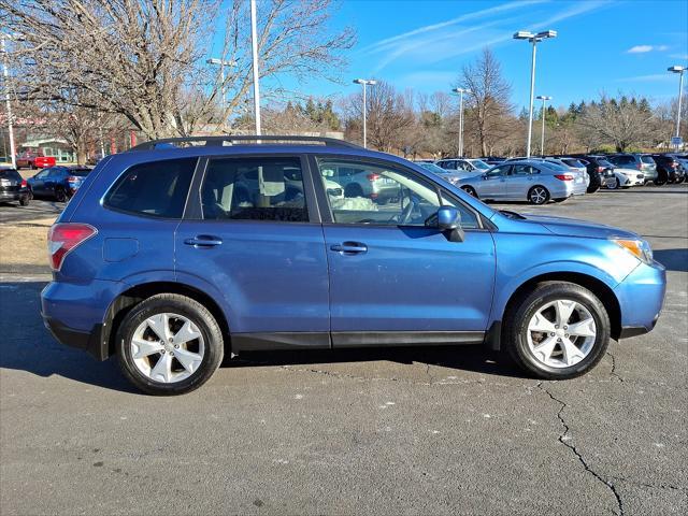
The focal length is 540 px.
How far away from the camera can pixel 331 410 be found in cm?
376

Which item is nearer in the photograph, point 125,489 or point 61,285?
point 125,489

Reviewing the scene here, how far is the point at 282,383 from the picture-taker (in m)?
4.24

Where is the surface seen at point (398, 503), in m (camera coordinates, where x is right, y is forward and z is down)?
(0.27, 2.73, 1.23)

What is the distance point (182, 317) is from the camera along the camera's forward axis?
394 cm

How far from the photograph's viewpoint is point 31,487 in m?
2.94

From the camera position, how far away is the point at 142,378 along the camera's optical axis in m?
3.96

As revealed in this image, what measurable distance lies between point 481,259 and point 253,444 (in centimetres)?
200

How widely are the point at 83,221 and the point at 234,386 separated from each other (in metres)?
1.64

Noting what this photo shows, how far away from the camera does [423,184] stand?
4070 mm

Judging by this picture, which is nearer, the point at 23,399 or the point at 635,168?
the point at 23,399

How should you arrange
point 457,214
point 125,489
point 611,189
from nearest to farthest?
1. point 125,489
2. point 457,214
3. point 611,189

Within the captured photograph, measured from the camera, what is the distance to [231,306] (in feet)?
12.9

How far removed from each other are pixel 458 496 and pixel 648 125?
241 feet

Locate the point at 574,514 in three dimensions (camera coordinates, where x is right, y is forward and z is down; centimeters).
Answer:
(112, 263, 124)

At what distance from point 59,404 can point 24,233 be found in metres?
9.09

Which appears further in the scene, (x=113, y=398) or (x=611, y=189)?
(x=611, y=189)

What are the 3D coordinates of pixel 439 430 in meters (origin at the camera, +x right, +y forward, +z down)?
(0.60, 3.45, 1.09)

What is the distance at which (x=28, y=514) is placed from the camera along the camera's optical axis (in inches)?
107

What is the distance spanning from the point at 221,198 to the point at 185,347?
1132 millimetres

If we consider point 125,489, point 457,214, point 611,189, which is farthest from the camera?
point 611,189

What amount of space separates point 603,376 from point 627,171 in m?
27.5

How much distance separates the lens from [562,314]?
4.04m
